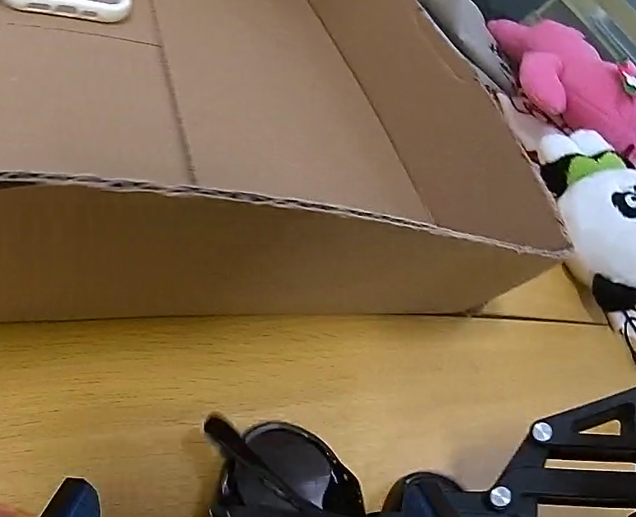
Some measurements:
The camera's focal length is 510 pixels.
Operator: How far away does the spot at column 346, row 383 sit from the point where this was shot? Give it in mm. Number only.
Robot: 214
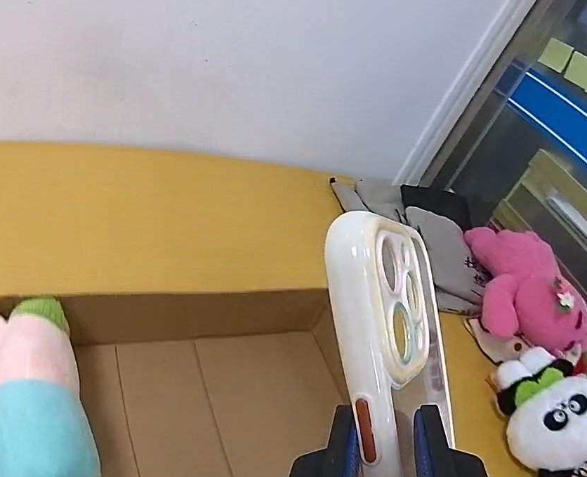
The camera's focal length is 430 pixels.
Operator: How far away does the spot at column 260, row 10 sit from the point where this was shot? Give it in mm. Number only.
Robot: 713
